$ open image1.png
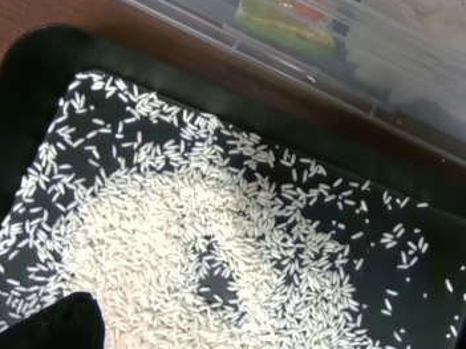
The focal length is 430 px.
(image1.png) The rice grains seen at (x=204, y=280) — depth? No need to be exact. I'd estimate 0.23 m.
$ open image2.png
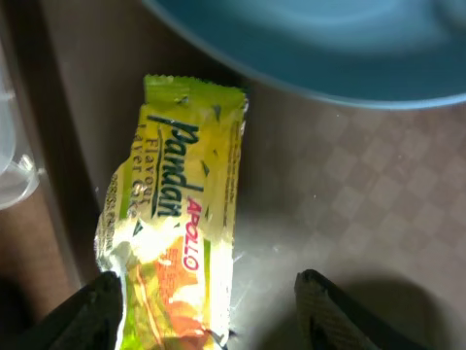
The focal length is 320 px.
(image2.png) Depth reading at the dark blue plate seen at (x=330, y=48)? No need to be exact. I'd estimate 0.14 m.
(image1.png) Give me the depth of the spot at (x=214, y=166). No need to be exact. About 0.23 m from the camera.
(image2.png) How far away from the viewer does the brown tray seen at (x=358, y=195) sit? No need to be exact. The brown tray seen at (x=358, y=195) sits about 0.15 m away.
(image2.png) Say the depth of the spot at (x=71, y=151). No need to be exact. Approximately 0.13 m.
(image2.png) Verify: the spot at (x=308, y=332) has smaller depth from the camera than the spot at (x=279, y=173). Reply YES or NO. YES.
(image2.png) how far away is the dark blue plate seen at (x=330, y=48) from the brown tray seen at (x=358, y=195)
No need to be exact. About 0.06 m.
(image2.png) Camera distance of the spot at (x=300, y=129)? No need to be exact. That's 0.14 m.
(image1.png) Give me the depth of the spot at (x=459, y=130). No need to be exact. The depth is 0.22 m.
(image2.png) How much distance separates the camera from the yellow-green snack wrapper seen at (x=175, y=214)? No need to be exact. It's roughly 0.13 m from the lens.
